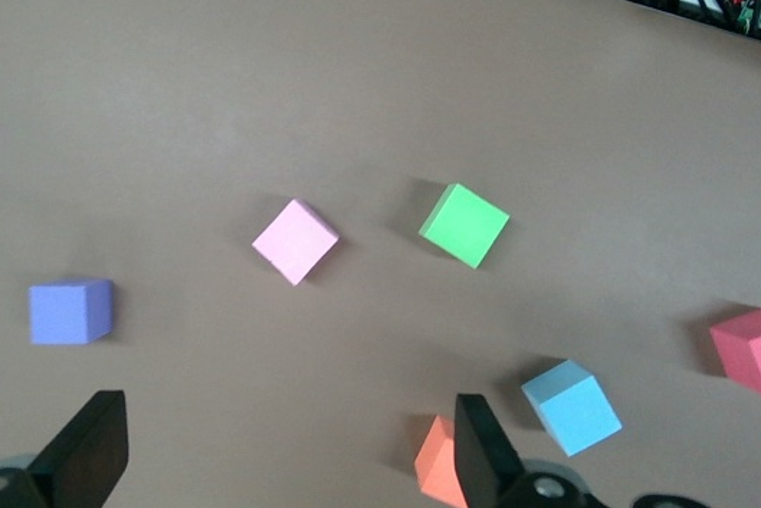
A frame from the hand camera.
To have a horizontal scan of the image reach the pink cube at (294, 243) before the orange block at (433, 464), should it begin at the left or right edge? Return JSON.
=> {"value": "left"}
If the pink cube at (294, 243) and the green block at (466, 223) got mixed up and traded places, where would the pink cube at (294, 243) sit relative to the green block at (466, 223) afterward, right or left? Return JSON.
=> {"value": "right"}
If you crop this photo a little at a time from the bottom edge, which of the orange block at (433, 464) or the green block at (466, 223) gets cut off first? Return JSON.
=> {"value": "the orange block"}
